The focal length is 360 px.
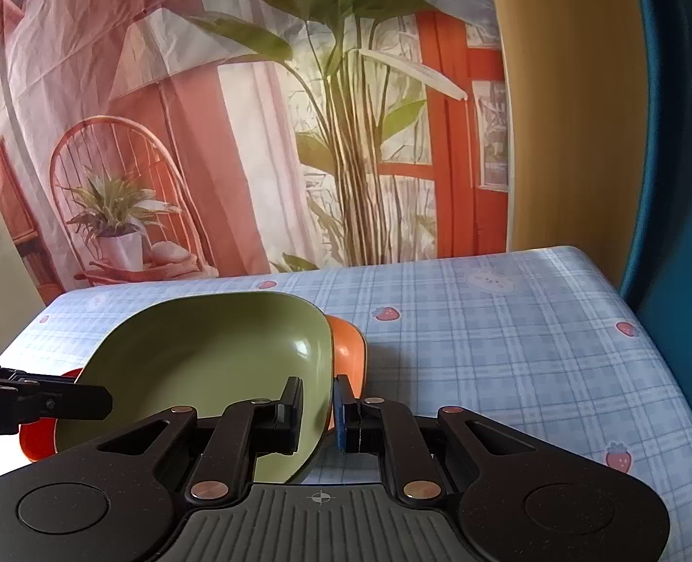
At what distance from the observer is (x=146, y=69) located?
1.457 feet

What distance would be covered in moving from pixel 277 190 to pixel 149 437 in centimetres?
51.0

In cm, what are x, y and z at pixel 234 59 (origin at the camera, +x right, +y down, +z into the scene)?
(-15.3, -32.2, 43.1)

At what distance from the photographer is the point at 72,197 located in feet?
2.010

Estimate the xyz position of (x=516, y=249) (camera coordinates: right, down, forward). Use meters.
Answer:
(0.254, -0.049, 0.493)

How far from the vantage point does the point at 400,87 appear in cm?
42.1

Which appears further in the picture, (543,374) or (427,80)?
(427,80)

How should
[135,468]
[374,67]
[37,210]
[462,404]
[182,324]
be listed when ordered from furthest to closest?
[37,210] > [374,67] > [462,404] > [182,324] > [135,468]

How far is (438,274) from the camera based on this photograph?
44.9cm

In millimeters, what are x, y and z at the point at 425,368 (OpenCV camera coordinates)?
(72, 79, 316)

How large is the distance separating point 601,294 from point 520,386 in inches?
7.41

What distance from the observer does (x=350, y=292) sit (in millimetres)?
443

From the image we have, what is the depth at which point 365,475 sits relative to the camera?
235 millimetres

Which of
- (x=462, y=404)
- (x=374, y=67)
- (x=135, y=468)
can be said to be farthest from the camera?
(x=374, y=67)

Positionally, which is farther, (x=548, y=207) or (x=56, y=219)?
(x=56, y=219)

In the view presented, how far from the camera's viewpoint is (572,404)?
247 millimetres

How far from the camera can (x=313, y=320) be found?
0.187 metres

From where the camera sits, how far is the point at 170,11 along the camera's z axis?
1.269 feet

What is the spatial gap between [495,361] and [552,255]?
0.767 ft

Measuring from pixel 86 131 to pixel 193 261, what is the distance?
35.1 centimetres

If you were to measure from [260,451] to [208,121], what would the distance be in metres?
0.532

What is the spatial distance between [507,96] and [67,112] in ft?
2.516
